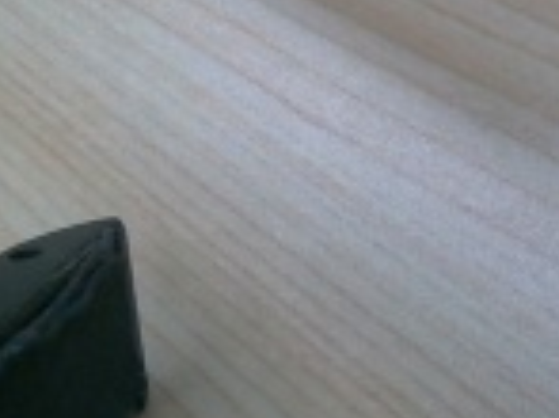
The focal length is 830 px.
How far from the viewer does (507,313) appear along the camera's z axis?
9.8 centimetres

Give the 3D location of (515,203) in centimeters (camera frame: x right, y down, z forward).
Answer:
(3.0, -0.1, 10.4)

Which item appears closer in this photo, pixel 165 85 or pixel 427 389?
pixel 427 389

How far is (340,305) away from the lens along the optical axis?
4.06 inches

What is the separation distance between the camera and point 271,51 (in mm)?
121

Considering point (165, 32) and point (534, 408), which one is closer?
point (534, 408)

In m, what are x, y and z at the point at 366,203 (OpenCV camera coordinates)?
(0.012, -0.001, 0.108)

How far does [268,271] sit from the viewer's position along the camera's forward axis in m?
0.107

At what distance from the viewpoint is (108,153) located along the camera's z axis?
119 millimetres

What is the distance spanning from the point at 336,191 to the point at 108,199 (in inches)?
1.18

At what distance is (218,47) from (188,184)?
2.2cm

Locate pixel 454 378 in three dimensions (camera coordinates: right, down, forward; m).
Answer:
(0.021, 0.020, 0.096)

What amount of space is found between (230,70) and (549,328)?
5.7 centimetres

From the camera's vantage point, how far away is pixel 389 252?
0.343ft

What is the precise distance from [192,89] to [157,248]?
0.024 meters

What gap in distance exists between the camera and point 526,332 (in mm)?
97

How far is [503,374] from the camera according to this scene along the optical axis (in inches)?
3.75

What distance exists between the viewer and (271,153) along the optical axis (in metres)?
0.114

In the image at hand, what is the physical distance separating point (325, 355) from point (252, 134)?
0.033 meters
